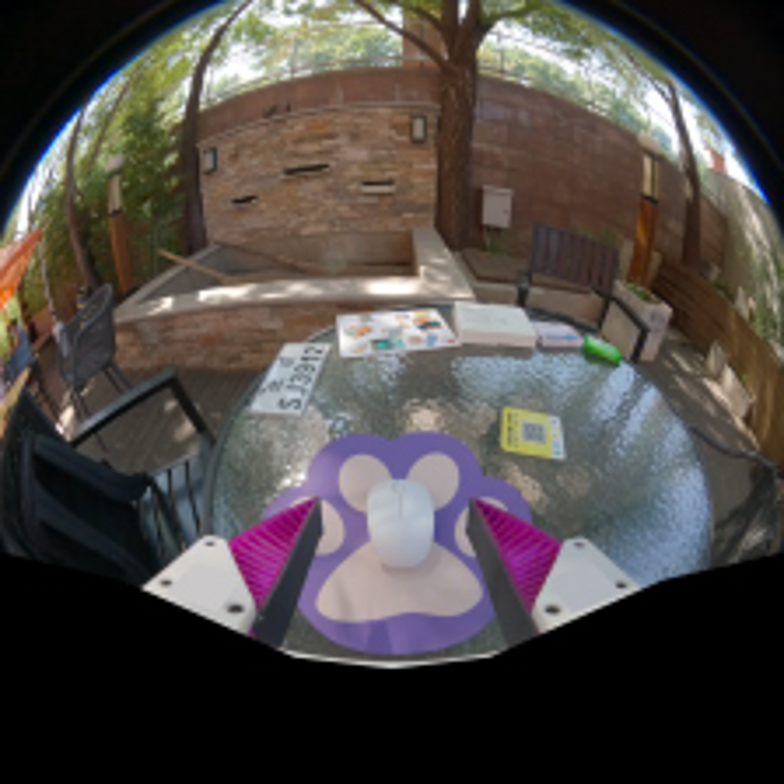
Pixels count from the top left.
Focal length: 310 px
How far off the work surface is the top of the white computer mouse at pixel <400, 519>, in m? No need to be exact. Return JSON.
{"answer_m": 0.05}
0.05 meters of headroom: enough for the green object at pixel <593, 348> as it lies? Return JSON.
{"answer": true}
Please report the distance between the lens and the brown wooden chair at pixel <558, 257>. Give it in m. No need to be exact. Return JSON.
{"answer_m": 1.23}
